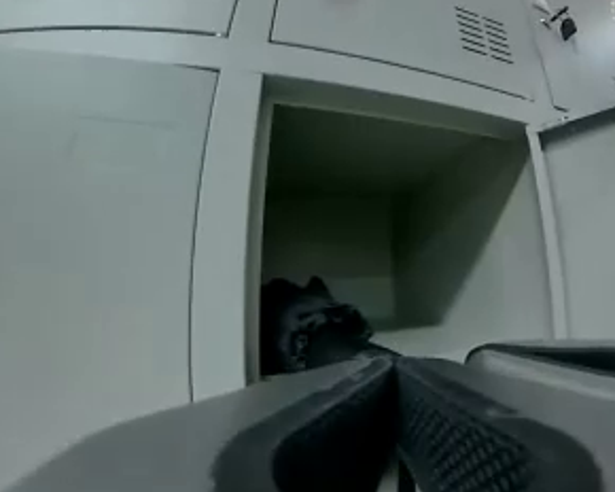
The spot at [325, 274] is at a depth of 58.6cm.
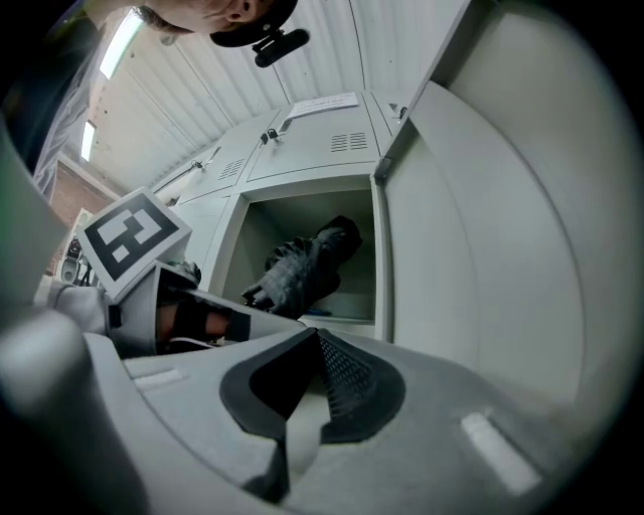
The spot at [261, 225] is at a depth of 36.1cm.
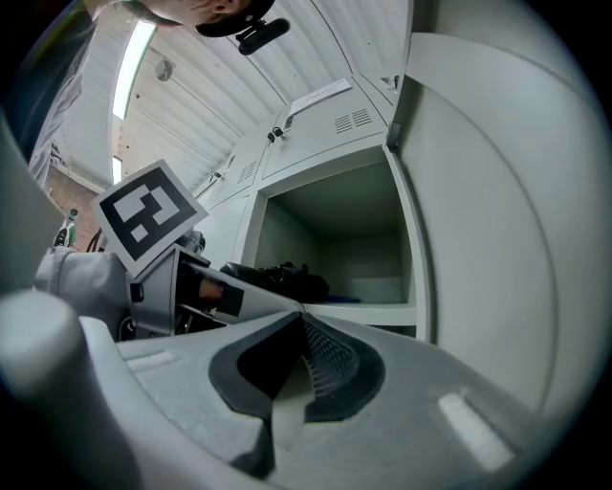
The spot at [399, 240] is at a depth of 41.7cm.
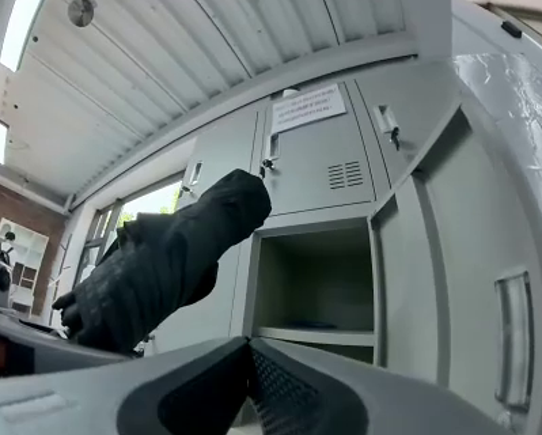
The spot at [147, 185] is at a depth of 236.3cm.
